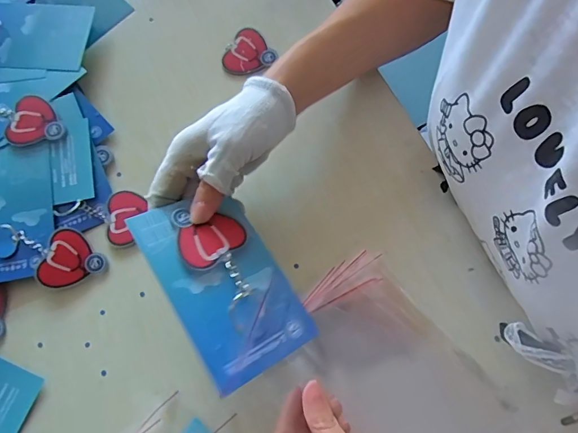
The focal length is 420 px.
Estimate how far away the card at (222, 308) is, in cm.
28.7
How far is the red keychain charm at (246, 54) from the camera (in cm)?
42.7
